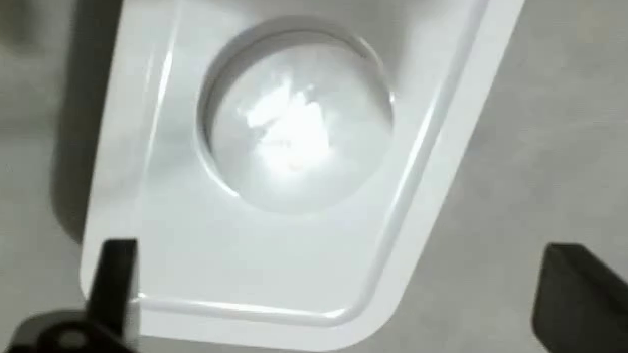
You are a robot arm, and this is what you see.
Query: Could you check if the surface at (246, 80) is closer to the camera than 0.09 metres? Answer yes or no.
Result: no
Query: Depth to the spot at (258, 261), please.
Result: 0.231 metres
Query: Is the surface at (13, 272) farther from the camera than the spot at (301, 124), or is it the other way around?
Result: the surface at (13, 272)
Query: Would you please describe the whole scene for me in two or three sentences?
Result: A glossy white object with rounded corners and a circular feature lies on a plain grey surface, with bright light reflecting off the circle. Dark gripper fingers are visible at the lower left and lower right edges. A dark shadow falls along the left side of the white object.
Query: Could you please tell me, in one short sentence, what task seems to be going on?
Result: The gripper seems to be positioned over a white plastic-looking object, perhaps to handle it, though the exact task isn't clear.
Query: How far from the camera would you say the surface at (266, 185) is?
Result: 0.210 metres
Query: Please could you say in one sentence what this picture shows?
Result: The picture shows a close view of a shiny white object with a round feature on a grey surface, with parts of a dark gripper at the edges.
